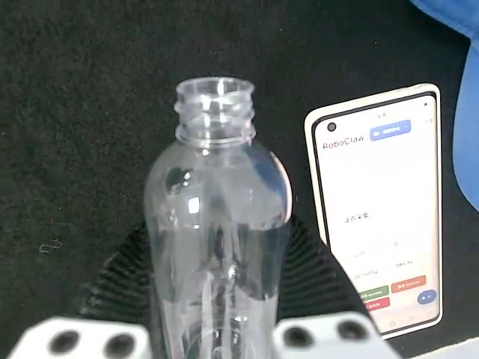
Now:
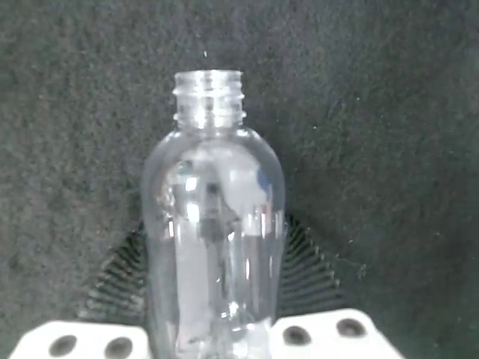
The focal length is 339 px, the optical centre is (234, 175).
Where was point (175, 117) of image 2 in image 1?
moved
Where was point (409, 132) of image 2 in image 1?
[75, 127]
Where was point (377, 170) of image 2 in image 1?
[61, 156]
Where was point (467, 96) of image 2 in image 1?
[111, 97]
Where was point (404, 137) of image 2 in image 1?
[73, 131]
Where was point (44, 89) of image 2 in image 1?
out of view
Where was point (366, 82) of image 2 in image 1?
[30, 96]
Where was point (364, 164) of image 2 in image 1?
[50, 153]
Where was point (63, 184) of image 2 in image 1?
out of view
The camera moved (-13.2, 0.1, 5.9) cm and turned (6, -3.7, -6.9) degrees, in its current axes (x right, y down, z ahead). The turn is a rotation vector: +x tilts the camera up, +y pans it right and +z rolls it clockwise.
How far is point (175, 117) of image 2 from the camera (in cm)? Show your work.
Same point in image 1: it moved, so can't triangulate
Estimated depth ≈ 12.5 cm
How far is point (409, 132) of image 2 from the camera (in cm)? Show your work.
Same point in image 1: (75, 127)
Lens distortion: small
Without the rotation = (75, 127) rotated by (-6, 3.7, 6.9) degrees = (107, 147)
Disparity in x = 107 - 409 = -302 px
Pixels from centre = 107 - 234 = -127 px
Depth = (focal length · move right - pixels from centre · move ahead) / disparity = (339 · (-13.2) - (-127) · 5.9) / (-302) = (-4474.8 - (-749.3)) / (-302) = -3725.5 / (-302) = 12.3 cm
